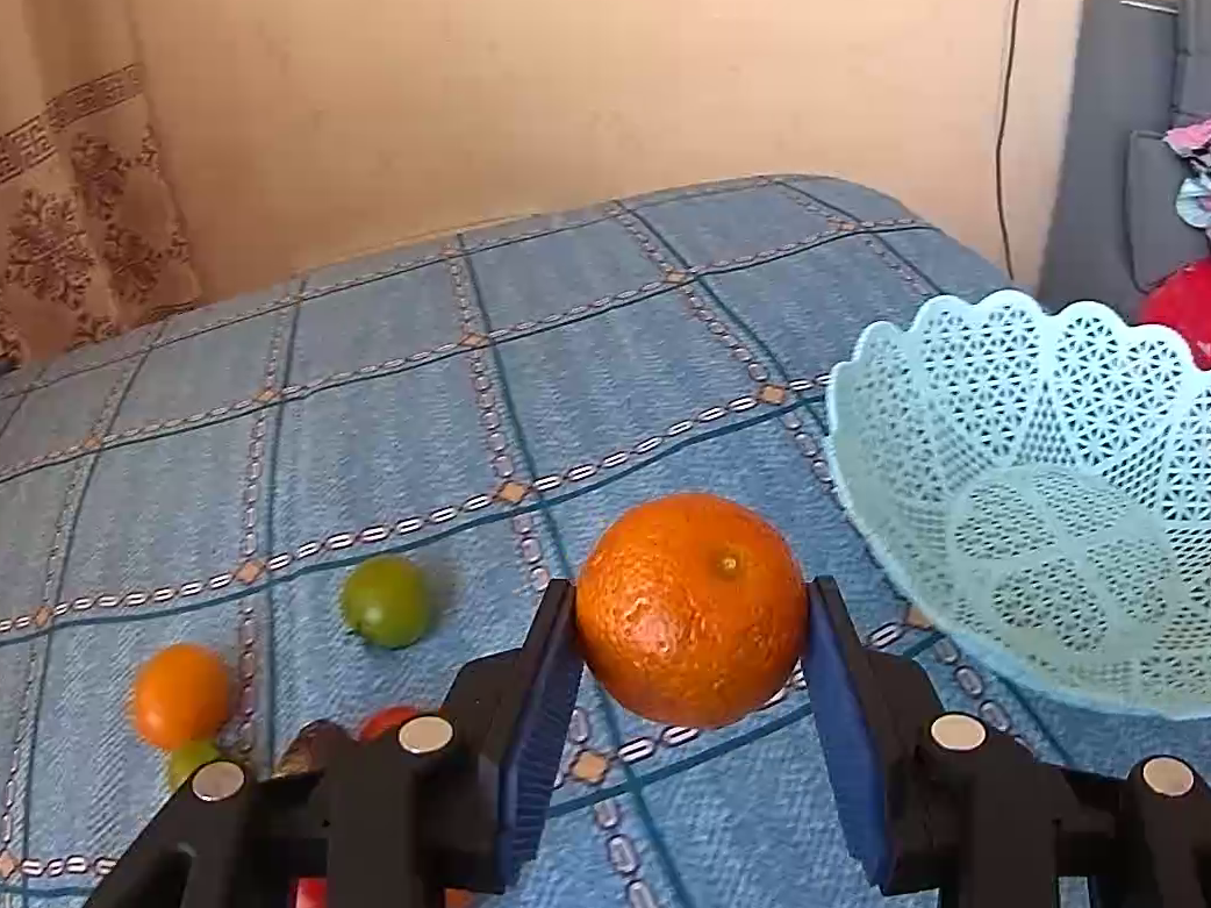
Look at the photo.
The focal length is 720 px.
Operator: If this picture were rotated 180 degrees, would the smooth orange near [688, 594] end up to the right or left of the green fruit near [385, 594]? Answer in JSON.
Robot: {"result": "left"}
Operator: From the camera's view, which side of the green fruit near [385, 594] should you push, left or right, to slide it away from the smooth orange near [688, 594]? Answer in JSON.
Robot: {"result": "right"}
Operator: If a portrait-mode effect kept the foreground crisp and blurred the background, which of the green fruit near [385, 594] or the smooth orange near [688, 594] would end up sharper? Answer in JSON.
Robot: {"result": "the smooth orange"}
